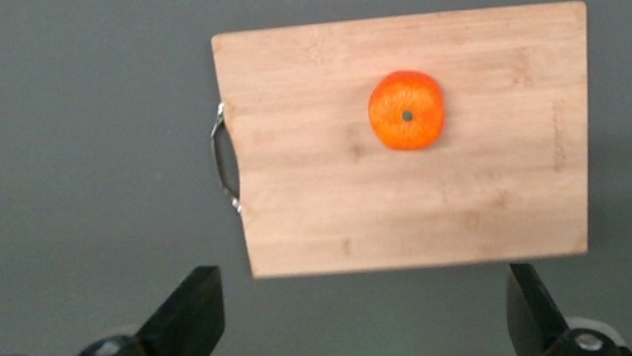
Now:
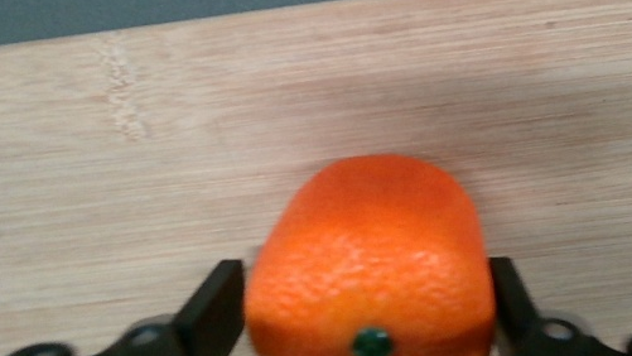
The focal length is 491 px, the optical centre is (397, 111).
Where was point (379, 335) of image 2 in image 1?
[408, 111]
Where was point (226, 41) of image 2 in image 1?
[354, 29]
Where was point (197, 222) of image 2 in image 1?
[336, 97]
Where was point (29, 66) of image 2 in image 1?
[282, 36]
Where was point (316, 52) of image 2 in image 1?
[385, 34]
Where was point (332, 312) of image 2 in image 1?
[395, 104]
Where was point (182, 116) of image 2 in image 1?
[335, 56]
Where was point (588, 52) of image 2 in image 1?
[480, 37]
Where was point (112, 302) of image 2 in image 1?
[300, 129]
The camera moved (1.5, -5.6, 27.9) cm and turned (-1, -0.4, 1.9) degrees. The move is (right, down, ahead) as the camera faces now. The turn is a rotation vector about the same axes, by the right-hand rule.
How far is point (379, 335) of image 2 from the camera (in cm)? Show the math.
Match in image 1: (408, 111)
Lens distortion: small
With the camera's turn undone = (408, 111) rotated by (1, 0.4, -1.9) degrees = (411, 102)
Disparity in y = 102 - 335 = -233 px
Pixels from centre = 102 - 111 = -9 px
Depth = (focal length × move down - pixels from centre × move ahead) / disparity = (491 × (-5.6) - (-9) × 27.9) / (-233) = (-2749.6 - (-251.1)) / (-233) = -2498.5 / (-233) = 10.7 cm
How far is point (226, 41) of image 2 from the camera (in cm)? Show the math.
Match in image 1: (354, 29)
Lens distortion: small
With the camera's turn undone = (354, 29) rotated by (1, 0.4, -1.9) degrees = (354, 22)
Disparity in x = 354 - 226 = 128 px
Pixels from centre = 354 - 397 = -43 px
Depth = (focal length × move right - pixels from centre × move ahead) / disparity = (491 × 1.5 - (-43) × 27.9) / 128 = (736.5 - (-1199.7)) / 128 = 1936.2 / 128 = 15.1 cm
